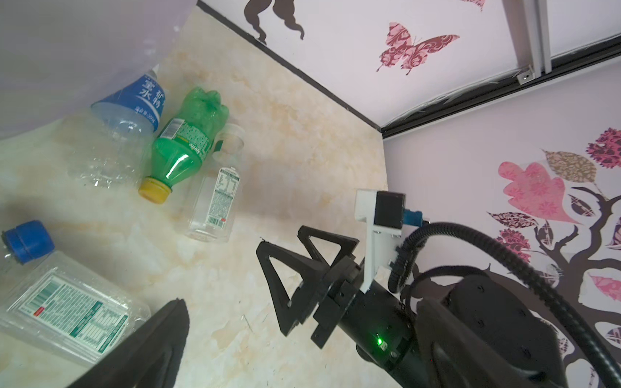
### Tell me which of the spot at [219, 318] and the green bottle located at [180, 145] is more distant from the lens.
The spot at [219, 318] is further away.

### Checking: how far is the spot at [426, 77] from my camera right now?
Estimated at 0.685 m.

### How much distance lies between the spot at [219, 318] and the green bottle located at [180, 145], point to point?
Just about 0.229 m.

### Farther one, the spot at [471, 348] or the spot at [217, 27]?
It would be the spot at [217, 27].

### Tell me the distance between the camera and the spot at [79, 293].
The depth is 0.204 m.

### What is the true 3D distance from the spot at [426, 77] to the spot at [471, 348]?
That's roughly 0.761 m.

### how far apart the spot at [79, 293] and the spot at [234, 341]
roughly 0.213 m

